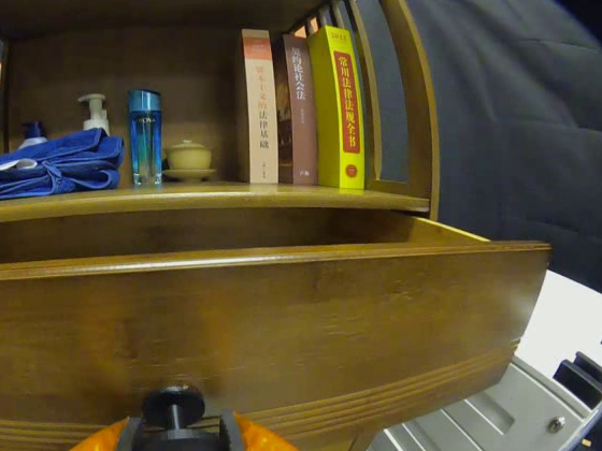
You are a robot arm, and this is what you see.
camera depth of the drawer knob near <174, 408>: 119 millimeters
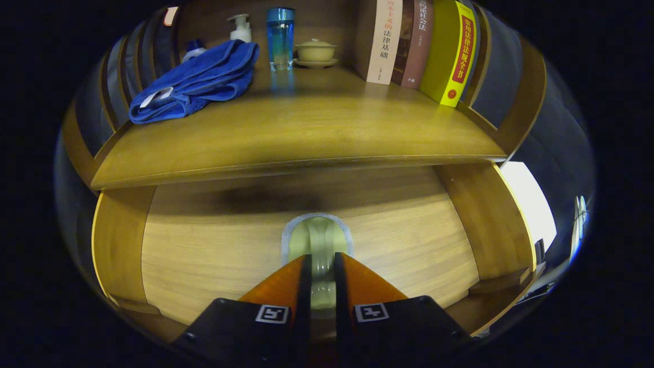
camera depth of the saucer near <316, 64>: 280 millimeters
